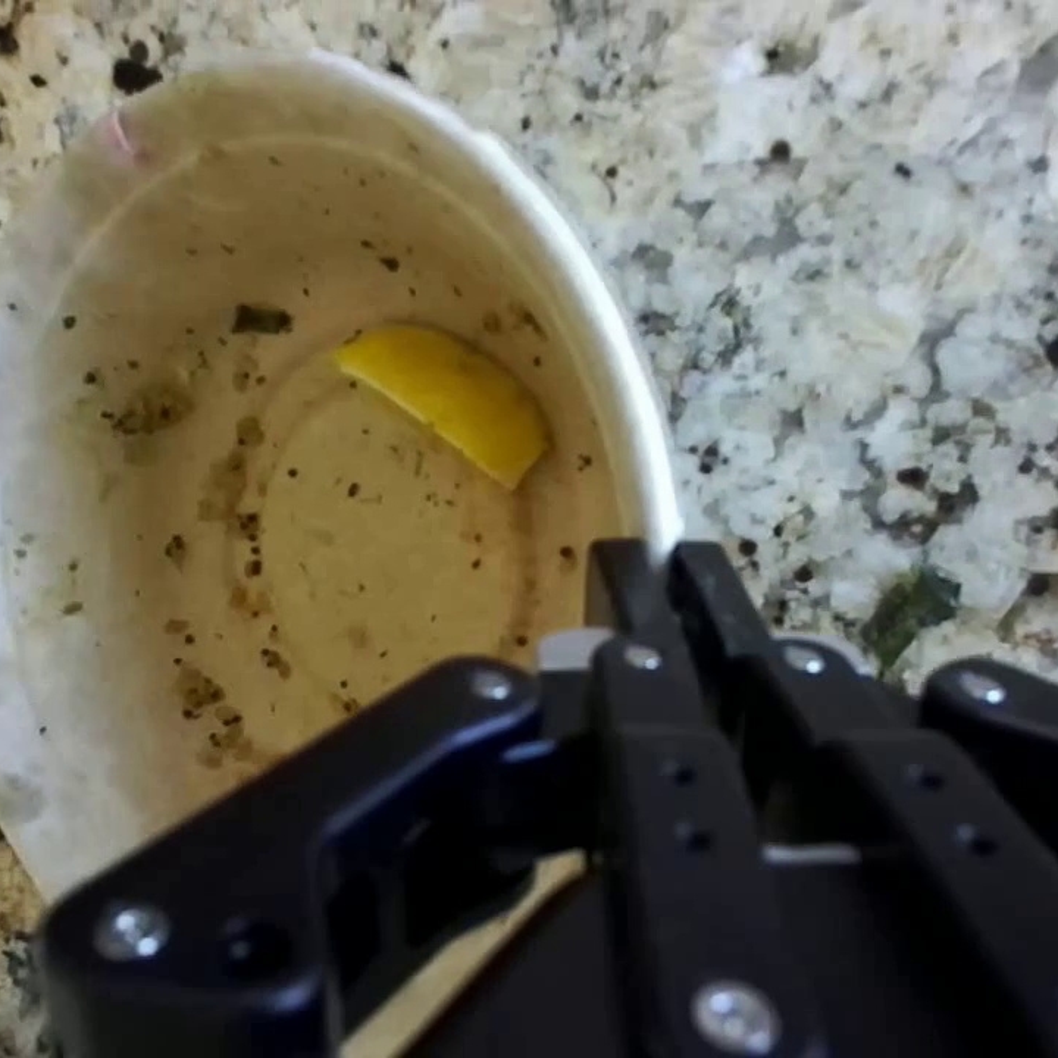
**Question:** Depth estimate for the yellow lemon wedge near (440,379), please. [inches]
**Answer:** 10.1 inches

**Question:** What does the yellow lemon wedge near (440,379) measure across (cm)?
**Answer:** 2.2 centimeters

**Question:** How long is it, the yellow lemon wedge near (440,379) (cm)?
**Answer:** 5.1 centimeters

